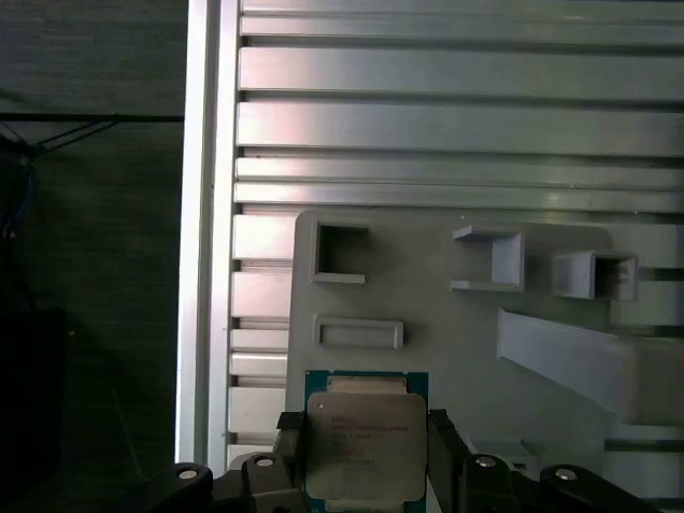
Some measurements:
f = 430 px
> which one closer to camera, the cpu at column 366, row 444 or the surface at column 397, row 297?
The cpu at column 366, row 444.
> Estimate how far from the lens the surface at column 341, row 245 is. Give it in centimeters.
29.2 centimeters.
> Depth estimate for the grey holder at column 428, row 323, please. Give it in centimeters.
28.9 centimeters.
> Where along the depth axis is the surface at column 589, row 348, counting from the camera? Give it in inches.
7.0 inches.
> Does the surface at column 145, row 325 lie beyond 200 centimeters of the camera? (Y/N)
N.
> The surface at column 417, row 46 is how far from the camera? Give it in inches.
12.1 inches.
